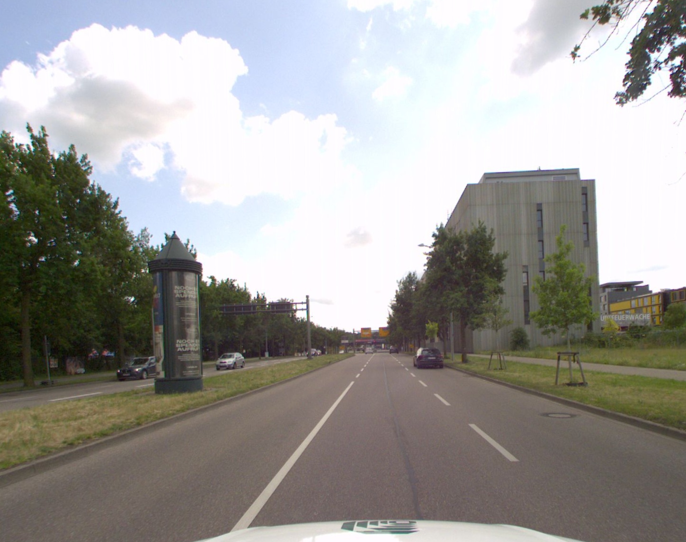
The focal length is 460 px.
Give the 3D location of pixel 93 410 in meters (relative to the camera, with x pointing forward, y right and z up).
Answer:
(10.62, -5.74, -3.20)

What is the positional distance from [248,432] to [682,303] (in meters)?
69.8

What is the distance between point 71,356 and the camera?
42.7 meters

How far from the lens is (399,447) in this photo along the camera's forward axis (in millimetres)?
6496

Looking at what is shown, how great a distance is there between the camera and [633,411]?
8.46 metres

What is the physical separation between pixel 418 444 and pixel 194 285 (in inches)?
443

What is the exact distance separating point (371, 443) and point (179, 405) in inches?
230

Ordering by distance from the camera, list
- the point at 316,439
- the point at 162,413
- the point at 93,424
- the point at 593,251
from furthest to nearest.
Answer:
the point at 593,251, the point at 162,413, the point at 93,424, the point at 316,439

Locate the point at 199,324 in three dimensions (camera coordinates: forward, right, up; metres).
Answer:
(16.05, -4.90, -1.85)

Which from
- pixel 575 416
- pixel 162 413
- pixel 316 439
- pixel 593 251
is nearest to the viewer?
pixel 316 439

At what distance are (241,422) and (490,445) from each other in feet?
17.0

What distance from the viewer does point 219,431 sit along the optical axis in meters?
8.35

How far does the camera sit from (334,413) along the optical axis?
10125 millimetres

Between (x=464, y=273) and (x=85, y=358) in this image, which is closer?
(x=464, y=273)

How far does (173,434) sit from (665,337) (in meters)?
57.6

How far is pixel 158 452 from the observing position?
658cm

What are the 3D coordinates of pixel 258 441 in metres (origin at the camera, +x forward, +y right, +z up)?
(7.25, -1.36, -2.74)

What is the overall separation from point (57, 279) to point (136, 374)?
998cm

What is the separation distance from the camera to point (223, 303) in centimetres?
5628

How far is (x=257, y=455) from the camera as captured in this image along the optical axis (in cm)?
627

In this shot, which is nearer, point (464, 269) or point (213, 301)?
point (464, 269)

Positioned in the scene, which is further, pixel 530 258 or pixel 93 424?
pixel 530 258

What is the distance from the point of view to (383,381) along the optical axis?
1963 centimetres
